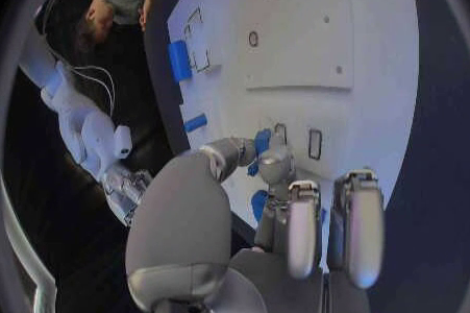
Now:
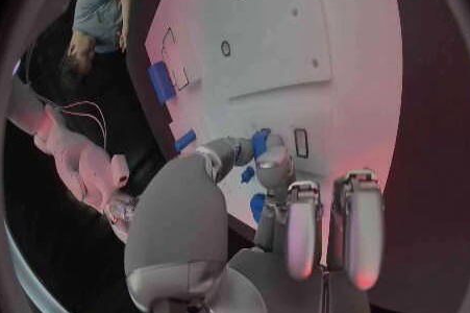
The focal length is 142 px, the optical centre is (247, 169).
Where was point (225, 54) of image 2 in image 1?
[252, 45]
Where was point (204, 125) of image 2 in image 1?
[217, 112]
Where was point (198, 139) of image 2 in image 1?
[208, 125]
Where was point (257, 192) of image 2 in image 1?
[259, 189]
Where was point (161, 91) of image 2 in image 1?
[177, 69]
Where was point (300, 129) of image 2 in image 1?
[316, 130]
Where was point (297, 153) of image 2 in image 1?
[309, 154]
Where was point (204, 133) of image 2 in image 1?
[216, 119]
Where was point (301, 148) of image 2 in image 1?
[314, 149]
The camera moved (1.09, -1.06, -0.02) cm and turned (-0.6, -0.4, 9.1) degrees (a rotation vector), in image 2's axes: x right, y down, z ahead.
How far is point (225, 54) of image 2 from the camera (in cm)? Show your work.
Same point in image 1: (252, 45)
Lens distortion: too large to triangulate
Estimated depth ≈ 12.0 cm
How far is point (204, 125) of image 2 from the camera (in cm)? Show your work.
Same point in image 1: (217, 112)
Lens distortion: too large to triangulate
Estimated depth ≈ 20.7 cm
